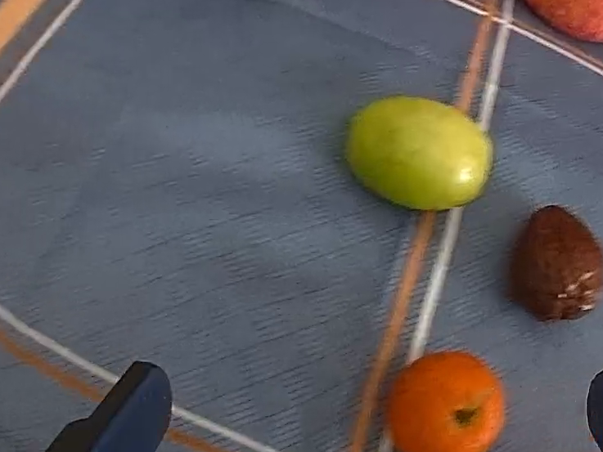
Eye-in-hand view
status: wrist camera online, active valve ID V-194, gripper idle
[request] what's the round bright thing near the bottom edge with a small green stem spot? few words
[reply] an orange or mandarin
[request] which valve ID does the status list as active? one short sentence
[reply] The active valve ID is V-194.
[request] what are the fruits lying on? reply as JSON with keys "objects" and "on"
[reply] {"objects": "fruits", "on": "striped cloth"}
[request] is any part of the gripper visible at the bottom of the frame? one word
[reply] Yes
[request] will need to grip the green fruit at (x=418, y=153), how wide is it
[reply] I'd estimate 5.1 cm.
